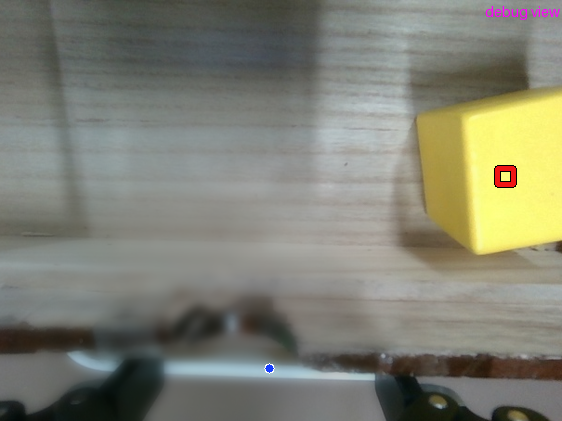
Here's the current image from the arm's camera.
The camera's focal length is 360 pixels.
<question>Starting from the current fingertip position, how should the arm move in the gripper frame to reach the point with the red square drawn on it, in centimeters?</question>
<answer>8.0 to the right / 8.2 up / 4.3 back</answer>
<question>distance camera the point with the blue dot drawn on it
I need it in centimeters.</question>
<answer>15.8</answer>
